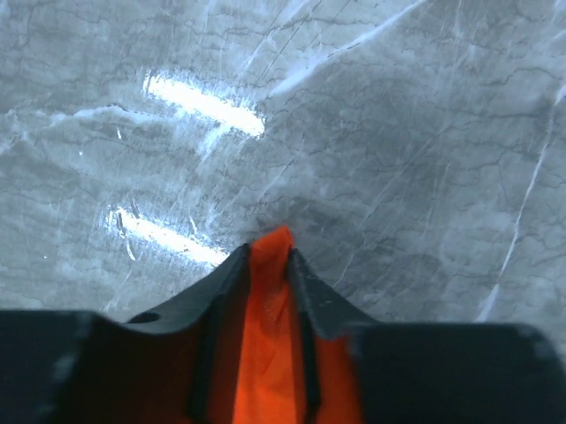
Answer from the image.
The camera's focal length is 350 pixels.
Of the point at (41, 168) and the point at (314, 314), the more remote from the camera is the point at (41, 168).
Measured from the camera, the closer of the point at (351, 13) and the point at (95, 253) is the point at (351, 13).
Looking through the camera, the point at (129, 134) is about 14.3 centimetres away.
